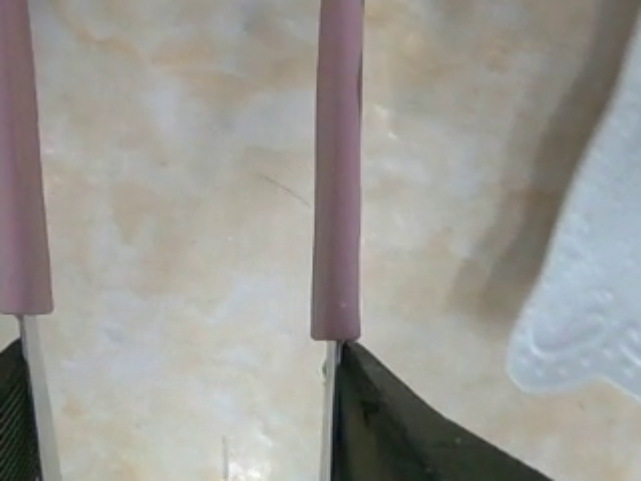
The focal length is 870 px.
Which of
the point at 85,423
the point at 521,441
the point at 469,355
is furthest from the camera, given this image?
the point at 521,441

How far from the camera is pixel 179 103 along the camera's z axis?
24.5 cm

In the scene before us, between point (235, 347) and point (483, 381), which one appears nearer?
point (235, 347)

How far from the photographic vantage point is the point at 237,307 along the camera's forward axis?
0.28 metres

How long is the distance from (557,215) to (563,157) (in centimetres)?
2.0

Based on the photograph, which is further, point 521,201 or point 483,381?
point 483,381

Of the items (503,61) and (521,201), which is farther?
(521,201)

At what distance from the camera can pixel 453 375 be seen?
31.3 cm

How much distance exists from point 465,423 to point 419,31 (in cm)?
14.6

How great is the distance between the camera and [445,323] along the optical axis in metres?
0.30

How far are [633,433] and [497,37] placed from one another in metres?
0.17

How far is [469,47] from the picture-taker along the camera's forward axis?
0.854 feet

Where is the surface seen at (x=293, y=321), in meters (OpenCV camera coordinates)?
(-0.010, 0.027, 0.287)

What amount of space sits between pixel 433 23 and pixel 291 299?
9.5 centimetres

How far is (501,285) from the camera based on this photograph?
301 millimetres

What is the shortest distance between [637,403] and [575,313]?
0.06 meters

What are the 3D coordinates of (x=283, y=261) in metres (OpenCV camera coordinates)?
(-0.013, 0.007, 0.276)

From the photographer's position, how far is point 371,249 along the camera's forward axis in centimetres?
28.2

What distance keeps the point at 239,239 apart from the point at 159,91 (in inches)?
2.12

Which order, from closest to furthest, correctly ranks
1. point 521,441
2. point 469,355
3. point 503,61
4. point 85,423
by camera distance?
point 503,61 → point 85,423 → point 469,355 → point 521,441

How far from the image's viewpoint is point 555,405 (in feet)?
1.08

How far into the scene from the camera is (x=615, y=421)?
0.34 metres

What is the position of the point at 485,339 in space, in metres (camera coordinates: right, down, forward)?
(0.055, 0.034, 0.309)
